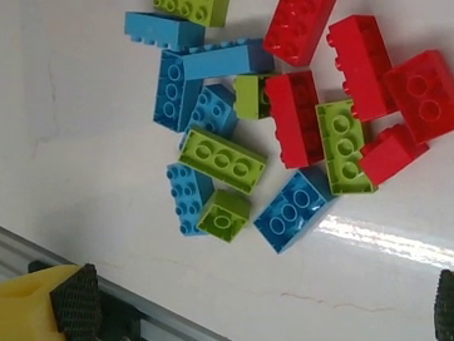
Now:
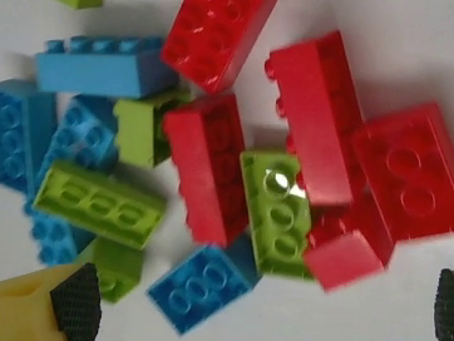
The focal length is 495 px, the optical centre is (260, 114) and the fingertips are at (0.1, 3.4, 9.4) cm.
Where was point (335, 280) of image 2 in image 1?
[381, 177]
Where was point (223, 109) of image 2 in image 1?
[304, 79]
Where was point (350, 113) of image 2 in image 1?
[383, 64]
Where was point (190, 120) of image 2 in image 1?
[282, 82]
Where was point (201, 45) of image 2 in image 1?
[287, 35]
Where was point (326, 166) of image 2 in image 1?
[370, 98]
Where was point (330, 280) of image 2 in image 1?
[378, 177]
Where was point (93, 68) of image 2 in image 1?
[220, 58]
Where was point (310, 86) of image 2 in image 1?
[355, 47]
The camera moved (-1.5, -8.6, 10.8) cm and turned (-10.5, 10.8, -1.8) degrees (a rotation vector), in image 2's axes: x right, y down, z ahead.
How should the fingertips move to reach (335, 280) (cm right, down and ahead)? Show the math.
Same point in image 1: (381, 177)
Lens distortion: small
Without the rotation = (381, 177) rotated by (10.5, -10.8, 1.8) degrees = (284, 87)
Disparity in y = 87 − 280 = -193 px
Pixels from centre = 87 − 114 = -27 px
Depth = (focal length × move down − pixels from centre × move ahead) ÷ disparity = (495 × (-8.6) − (-27) × 10.8) ÷ (-193) = (-4257 − (-291.6)) ÷ (-193) = -3965.4 ÷ (-193) = 20.5 cm
Right of the camera = (x − centre x) × depth ÷ focal length = (335 − 260) × 20.5 ÷ 495 = 3.1 cm
Down from the camera = (y − centre y) × depth ÷ focal length = (280 − 114) × 20.5 ÷ 495 = 6.9 cm
Offset = (right, down, depth) − fingertips = (3.1, 6.9, 20.5) − (0.1, 3.4, 9.4) = (3.0, 3.5, 11.1) cm
Would the fingertips close on that exact spot? no
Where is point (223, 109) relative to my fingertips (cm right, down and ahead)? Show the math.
Same point in image 1: (304, 79)
Lens distortion: small
Without the rotation = (304, 79) rotated by (10.5, -10.8, 1.8) degrees = (213, -15)
Disparity in y = -15 − 109 = -124 px
Pixels from centre = -15 − 114 = -129 px
Depth = (focal length × move down − pixels from centre × move ahead) ÷ disparity = (495 × (-8.6) − (-129) × 10.8) ÷ (-124) = (-4257 − (-1393.2)) ÷ (-124) = -2863.8 ÷ (-124) = 23.1 cm
Right of the camera = (x − centre x) × depth ÷ focal length = (223 − 260) × 23.1 ÷ 495 = -1.7 cm
Down from the camera = (y − centre y) × depth ÷ focal length = (109 − 114) × 23.1 ÷ 495 = -0.2 cm
Offset = (right, down, depth) − fingertips = (-1.7, -0.2, 23.1) − (0.1, 3.4, 9.4) = (-1.8, -3.6, 13.7) cm
Would the fingertips close on that exact spot? no
